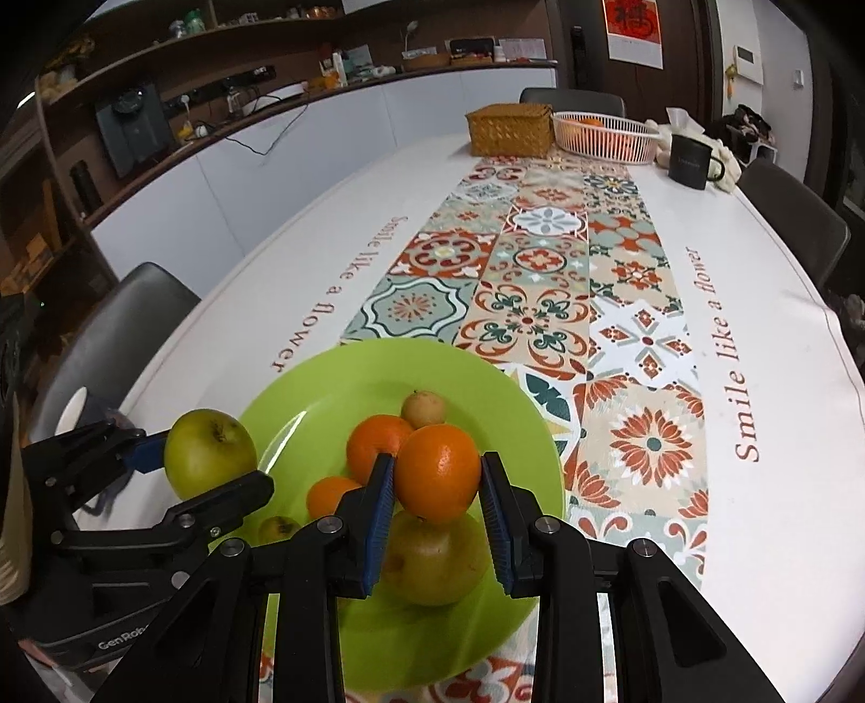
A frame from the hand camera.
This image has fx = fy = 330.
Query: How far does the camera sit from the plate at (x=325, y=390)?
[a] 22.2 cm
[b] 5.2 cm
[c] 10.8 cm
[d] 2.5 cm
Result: [a] 22.2 cm
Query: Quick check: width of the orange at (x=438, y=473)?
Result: 2.9 cm
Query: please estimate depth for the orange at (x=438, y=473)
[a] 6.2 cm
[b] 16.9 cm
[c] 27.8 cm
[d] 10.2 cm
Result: [d] 10.2 cm
